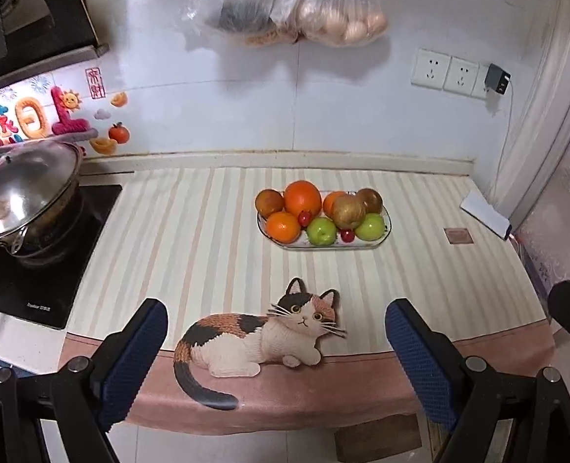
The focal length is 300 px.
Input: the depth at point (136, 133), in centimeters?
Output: 66.9 cm
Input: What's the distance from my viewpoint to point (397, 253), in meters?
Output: 0.593 m
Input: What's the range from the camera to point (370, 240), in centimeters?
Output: 57.9 cm
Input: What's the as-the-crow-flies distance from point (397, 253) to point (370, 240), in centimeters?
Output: 7.3 cm
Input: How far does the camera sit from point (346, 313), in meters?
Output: 0.503 m
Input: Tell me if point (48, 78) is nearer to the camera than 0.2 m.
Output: No
